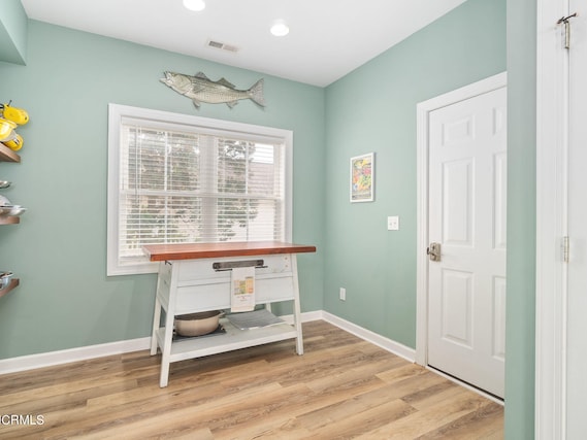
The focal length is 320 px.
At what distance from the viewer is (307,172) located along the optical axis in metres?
3.68

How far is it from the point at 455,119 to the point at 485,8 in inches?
27.9

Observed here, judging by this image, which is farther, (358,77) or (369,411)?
(358,77)

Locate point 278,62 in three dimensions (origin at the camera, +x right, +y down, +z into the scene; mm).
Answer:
(-156, -1547, 3154)

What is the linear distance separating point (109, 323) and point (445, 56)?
343cm

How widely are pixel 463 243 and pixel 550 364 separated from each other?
1241 mm

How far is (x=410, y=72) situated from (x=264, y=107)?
144 centimetres

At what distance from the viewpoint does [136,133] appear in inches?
110

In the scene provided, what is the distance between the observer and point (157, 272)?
2848 millimetres

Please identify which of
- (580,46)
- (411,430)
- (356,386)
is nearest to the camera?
(580,46)

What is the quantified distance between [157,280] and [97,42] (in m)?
2.08

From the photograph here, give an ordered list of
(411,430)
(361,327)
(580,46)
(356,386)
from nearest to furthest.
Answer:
(580,46) → (411,430) → (356,386) → (361,327)

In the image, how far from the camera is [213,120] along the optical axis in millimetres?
3103

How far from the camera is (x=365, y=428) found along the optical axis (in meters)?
1.82

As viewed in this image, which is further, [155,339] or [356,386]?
[155,339]

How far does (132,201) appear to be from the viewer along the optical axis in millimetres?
2799

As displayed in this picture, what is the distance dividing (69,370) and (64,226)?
1111 millimetres

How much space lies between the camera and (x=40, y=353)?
7.99 ft

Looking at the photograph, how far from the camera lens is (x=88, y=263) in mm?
2590

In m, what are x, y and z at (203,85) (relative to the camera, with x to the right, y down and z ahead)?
(-0.86, -1.30, 3.06)

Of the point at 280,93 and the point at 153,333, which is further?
the point at 280,93

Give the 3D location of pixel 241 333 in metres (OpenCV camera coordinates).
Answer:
(-0.43, 0.93, 2.64)

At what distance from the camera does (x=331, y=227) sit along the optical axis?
366 cm
